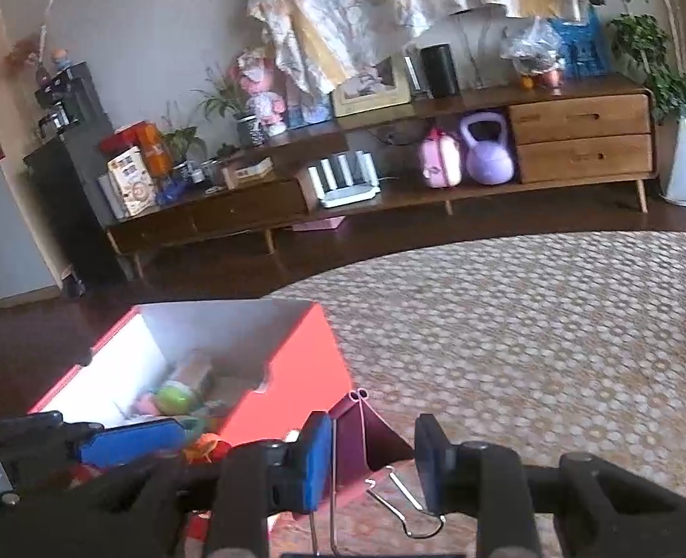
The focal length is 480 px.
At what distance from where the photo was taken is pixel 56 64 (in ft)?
6.899

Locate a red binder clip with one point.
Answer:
[362, 445]

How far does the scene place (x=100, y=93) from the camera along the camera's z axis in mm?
2272

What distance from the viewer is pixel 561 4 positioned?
1387 millimetres

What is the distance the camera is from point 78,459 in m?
0.183

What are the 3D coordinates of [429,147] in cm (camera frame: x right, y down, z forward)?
(31.1, -48.5, 168.6)

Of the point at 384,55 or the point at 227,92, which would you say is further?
the point at 227,92

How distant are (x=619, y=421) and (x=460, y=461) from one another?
0.322 meters

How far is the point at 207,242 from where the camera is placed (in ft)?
8.232

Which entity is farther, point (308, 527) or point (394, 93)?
point (394, 93)

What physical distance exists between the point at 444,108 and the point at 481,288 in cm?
125.0

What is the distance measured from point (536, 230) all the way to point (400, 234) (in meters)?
0.550

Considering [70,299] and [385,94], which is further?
[70,299]

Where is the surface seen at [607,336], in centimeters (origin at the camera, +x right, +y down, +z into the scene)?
(26.1, 5.4, 41.9)

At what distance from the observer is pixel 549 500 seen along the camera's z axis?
8.0 cm

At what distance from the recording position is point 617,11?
53.53 inches

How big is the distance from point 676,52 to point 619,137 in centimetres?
43.2

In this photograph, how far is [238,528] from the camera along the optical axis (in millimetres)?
62
